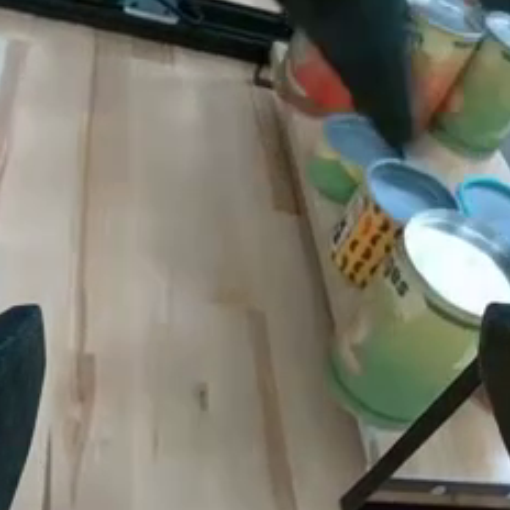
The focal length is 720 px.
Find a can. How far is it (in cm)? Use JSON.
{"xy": [453, 271], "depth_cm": 33.3}
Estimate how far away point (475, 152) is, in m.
0.588
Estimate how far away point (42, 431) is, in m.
0.366
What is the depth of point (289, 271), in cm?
50.1
